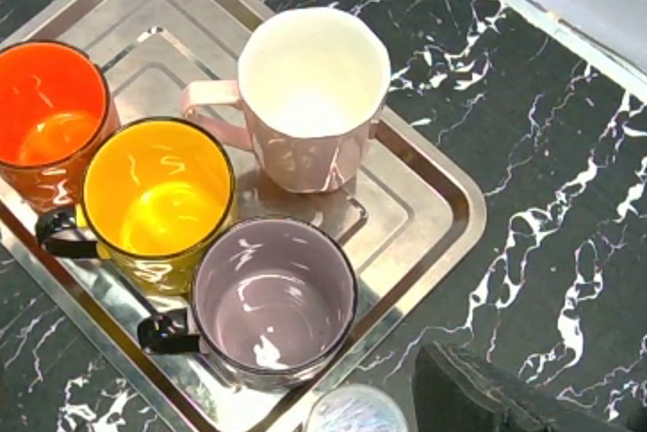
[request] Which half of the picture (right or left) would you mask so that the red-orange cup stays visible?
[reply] right
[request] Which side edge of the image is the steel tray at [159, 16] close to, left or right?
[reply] left
